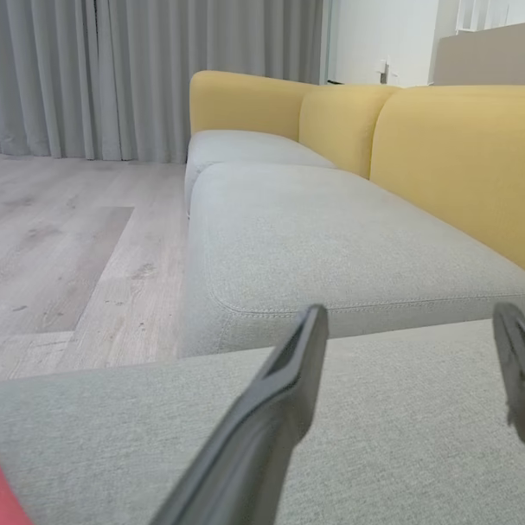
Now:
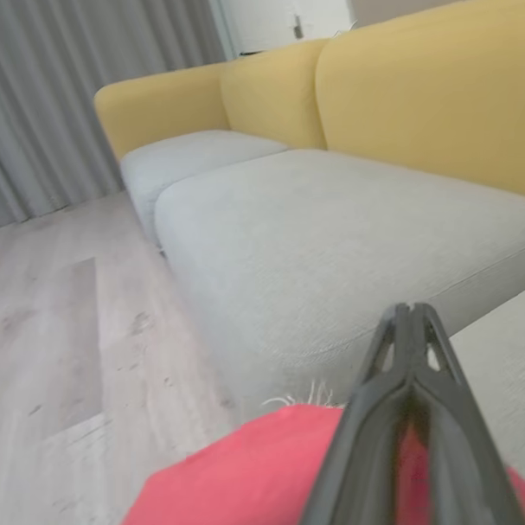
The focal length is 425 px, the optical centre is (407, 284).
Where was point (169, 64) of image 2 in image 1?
[267, 71]
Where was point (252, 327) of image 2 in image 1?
[216, 277]
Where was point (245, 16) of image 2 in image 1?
[345, 52]
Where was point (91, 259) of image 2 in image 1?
[130, 208]
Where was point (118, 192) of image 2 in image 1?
[181, 163]
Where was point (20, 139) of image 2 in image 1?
[117, 91]
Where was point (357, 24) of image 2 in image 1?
[431, 84]
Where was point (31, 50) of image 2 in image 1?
[157, 23]
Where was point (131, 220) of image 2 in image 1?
[179, 187]
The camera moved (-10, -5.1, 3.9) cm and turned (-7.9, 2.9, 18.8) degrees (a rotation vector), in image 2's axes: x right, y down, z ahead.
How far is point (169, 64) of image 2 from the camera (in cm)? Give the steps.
In image 1: (267, 71)
Lens distortion: too large to triangulate
Depth by eye ≈ 279.2 cm
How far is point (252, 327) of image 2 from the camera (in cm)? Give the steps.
In image 1: (216, 277)
Lens distortion: small
Corrected for the turn = (216, 277) rotated by (7.9, -2.9, -18.8) degrees = (188, 286)
Shift in x = 188 − 252 = -64 px
Pixels from centre = 188 − 407 = -219 px
Depth = (focal length × move right − pixels from centre × move ahead) ÷ shift = (425 × (-10) − (-219) × 3.9) ÷ (-64) = (-4250 − (-854.1)) ÷ (-64) = -3395.9 ÷ (-64) = 53.1 cm
